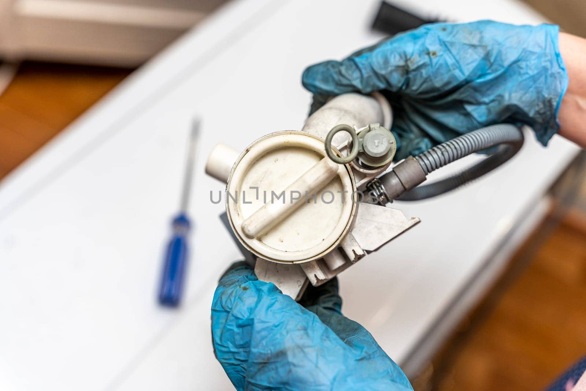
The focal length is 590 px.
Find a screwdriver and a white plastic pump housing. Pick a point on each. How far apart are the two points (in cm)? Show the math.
Screwdriver: at (178, 237), depth ≈ 45.7 cm
White plastic pump housing: at (306, 199), depth ≈ 32.1 cm
Offset in the image plane ≈ 10.1 cm
Depth offset = 45.7 − 32.1 = 13.6 cm
Distance = √(offset in the image plane² + depth offset²) = √(10.1² + 13.6²) = 16.9 cm
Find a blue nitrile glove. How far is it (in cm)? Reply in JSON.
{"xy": [455, 79], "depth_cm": 38.8}
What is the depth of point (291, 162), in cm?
32.5
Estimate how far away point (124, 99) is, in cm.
49.5
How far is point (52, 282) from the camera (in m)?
0.439
